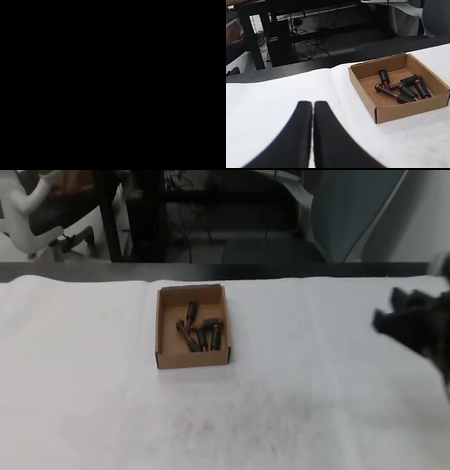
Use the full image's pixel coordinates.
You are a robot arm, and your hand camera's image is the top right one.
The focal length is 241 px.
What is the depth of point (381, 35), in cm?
229.9
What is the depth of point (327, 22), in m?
2.630
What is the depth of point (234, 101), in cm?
58.8
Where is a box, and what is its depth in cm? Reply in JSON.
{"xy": [407, 105], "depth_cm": 45.3}
